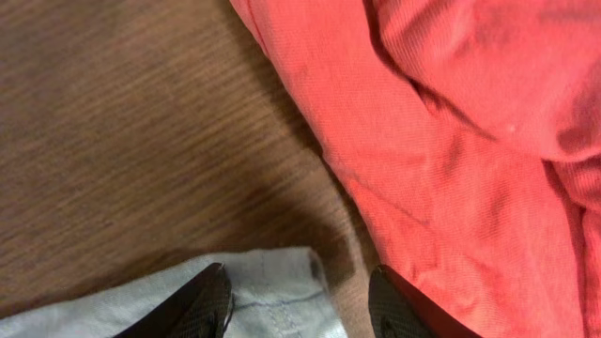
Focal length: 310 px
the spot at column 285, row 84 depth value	3.5 inches.
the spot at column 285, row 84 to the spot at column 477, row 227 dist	2.9 inches.
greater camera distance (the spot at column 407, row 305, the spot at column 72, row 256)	The spot at column 72, row 256.
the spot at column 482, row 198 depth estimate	3.8 inches.
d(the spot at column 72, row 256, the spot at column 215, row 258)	1.8 inches.
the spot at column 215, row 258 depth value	4.0 inches.
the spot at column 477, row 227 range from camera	3.7 inches.
